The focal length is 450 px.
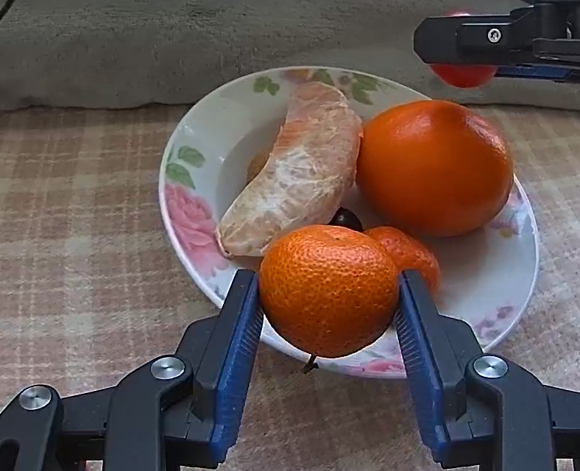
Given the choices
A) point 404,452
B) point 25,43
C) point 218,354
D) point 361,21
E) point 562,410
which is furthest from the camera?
point 361,21

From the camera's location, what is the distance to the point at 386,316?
109 mm

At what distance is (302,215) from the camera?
170mm

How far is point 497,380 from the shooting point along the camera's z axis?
7.4 cm

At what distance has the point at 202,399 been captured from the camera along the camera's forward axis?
79 mm

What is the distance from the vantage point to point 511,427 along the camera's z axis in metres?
0.064

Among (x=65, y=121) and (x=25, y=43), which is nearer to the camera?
(x=25, y=43)

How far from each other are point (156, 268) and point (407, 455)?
130 millimetres

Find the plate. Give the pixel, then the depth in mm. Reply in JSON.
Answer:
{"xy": [200, 168], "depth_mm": 198}

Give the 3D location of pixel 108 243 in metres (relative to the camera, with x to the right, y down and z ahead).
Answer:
(-0.083, 0.006, 0.195)

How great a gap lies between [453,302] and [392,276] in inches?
3.56

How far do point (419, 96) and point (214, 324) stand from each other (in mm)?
202

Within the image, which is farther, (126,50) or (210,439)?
(126,50)

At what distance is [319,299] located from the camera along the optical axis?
104 mm

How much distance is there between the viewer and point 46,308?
0.559 ft

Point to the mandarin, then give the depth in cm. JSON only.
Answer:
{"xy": [327, 291], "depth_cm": 10.4}

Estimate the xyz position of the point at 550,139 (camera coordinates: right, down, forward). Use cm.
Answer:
(20.7, -7.1, 31.2)

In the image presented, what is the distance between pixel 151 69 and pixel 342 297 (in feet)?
0.584

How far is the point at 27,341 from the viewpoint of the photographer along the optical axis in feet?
0.524
